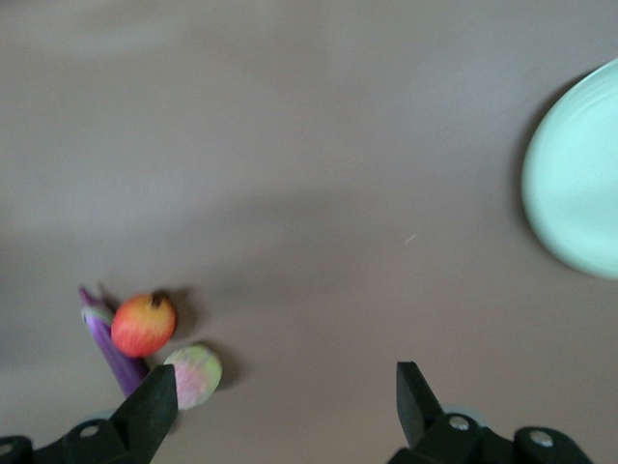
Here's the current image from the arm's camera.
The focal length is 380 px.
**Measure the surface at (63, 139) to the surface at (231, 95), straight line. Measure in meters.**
0.239 meters.

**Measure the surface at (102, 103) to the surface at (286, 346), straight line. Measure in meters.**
0.392 meters.

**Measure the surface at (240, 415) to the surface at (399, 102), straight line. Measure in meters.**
0.471 meters.

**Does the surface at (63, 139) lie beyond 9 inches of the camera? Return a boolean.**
True

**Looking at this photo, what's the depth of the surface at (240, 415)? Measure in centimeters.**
53.8 centimeters.

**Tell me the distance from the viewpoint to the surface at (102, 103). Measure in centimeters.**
46.9 centimeters.

